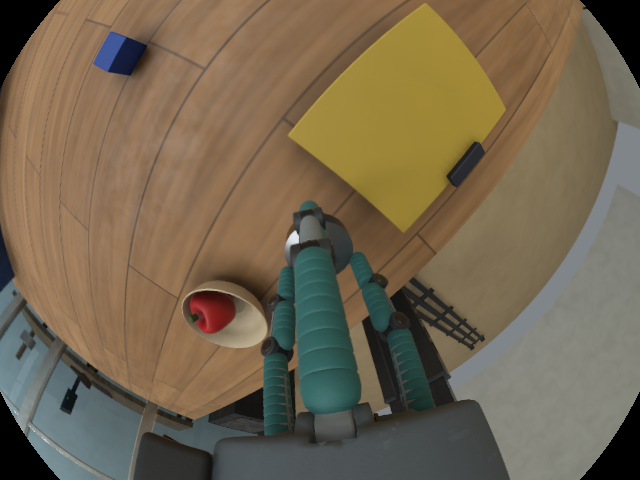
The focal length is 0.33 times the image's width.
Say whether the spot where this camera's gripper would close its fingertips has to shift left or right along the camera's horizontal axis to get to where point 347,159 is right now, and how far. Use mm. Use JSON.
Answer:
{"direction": "right", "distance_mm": 25}

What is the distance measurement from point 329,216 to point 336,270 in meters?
0.05

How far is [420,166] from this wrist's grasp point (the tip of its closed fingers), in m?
0.14

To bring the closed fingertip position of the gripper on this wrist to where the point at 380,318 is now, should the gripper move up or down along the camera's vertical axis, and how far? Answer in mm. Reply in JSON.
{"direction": "down", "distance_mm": 36}

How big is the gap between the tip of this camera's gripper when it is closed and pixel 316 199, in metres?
0.12

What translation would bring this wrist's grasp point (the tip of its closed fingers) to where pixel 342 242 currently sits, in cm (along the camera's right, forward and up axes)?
(1.9, 0.1, 1.2)

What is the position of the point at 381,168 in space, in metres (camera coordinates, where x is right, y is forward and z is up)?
(0.059, 0.190, 0.068)

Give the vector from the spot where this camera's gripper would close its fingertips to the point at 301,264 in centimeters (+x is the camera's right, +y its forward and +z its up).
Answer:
(-0.7, -9.8, 0.5)

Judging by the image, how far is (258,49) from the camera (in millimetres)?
178

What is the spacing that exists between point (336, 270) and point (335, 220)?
0.149 feet

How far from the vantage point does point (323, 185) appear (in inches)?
10.72

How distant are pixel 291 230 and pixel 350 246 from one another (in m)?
0.05

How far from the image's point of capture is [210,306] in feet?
0.91

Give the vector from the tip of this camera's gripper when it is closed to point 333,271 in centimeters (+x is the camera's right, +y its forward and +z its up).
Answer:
(0.5, -9.9, 0.2)

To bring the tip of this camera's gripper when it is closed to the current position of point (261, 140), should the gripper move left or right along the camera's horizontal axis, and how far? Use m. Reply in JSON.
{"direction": "left", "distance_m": 0.072}

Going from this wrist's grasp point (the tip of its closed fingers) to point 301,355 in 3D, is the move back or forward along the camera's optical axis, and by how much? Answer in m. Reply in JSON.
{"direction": "back", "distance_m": 0.125}

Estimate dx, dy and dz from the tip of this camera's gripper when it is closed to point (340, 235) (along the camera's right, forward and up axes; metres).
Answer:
(0.017, -0.001, 0.017)

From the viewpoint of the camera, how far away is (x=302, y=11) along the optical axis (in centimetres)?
15.4

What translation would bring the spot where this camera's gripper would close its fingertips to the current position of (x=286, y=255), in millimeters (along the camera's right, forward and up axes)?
(-29, 6, 0)

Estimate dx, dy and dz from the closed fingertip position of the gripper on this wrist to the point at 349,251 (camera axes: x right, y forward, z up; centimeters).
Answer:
(2.6, 0.8, 0.4)
